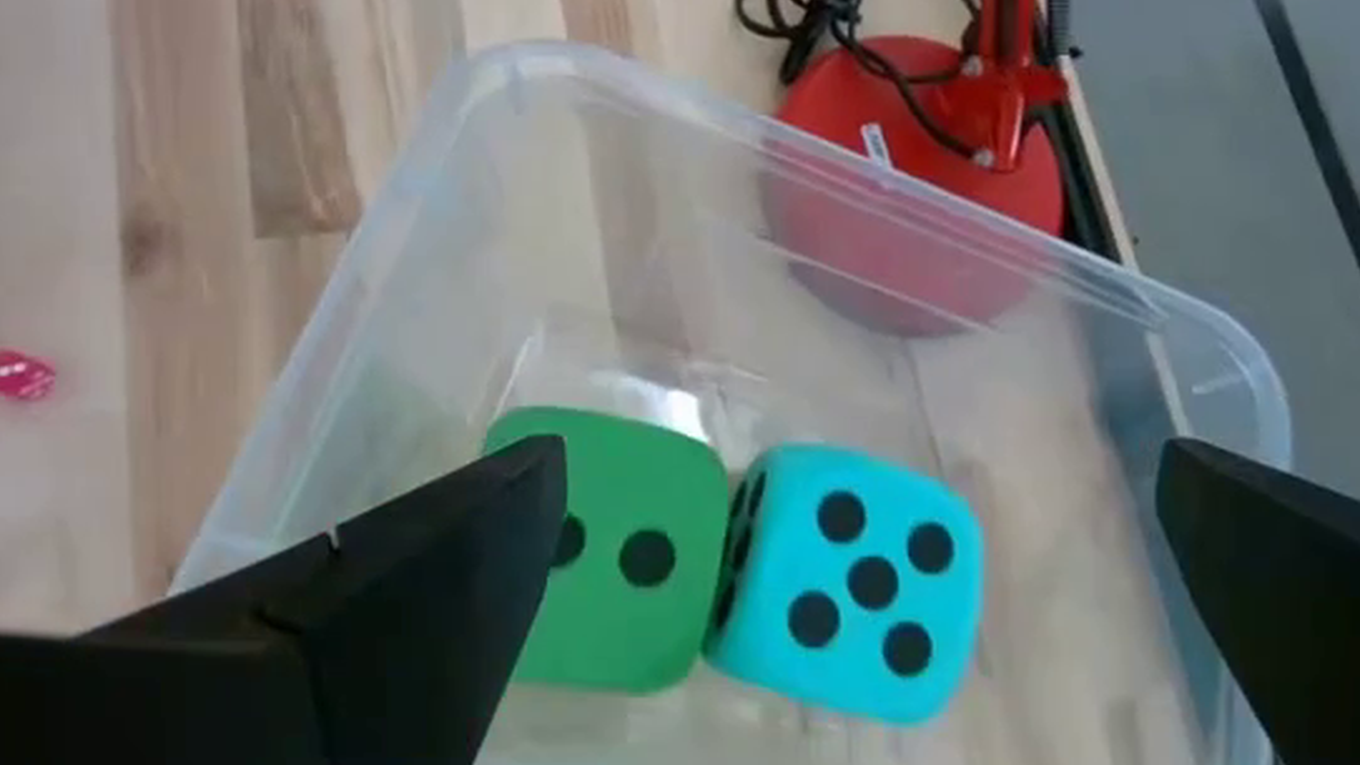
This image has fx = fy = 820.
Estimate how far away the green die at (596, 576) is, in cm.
23.9
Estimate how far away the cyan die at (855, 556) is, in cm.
25.3
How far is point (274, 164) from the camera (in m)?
0.323
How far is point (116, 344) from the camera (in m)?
0.292
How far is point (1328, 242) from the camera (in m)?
1.692
